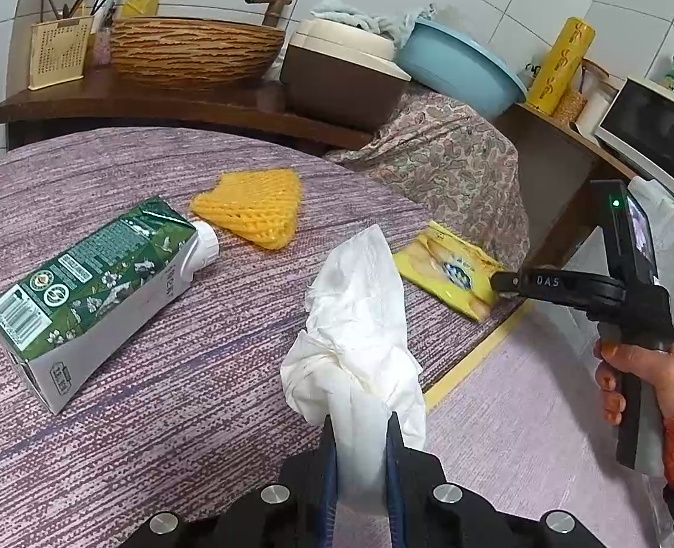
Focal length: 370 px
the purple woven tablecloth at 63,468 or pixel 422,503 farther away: The purple woven tablecloth at 63,468.
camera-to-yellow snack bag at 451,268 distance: 327mm.
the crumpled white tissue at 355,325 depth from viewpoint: 130mm.
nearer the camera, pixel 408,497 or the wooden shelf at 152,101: Pixel 408,497.
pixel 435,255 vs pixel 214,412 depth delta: 171mm.
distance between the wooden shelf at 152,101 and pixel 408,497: 689mm.
